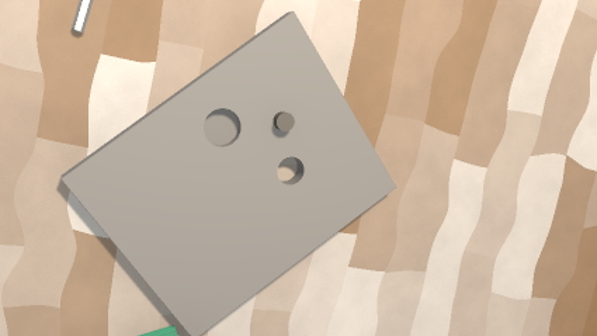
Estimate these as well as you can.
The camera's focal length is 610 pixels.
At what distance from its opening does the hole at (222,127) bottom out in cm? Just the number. 0.8
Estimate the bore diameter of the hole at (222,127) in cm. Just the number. 2.6
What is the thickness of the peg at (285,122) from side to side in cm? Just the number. 1.3
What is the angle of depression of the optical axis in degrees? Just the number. 69
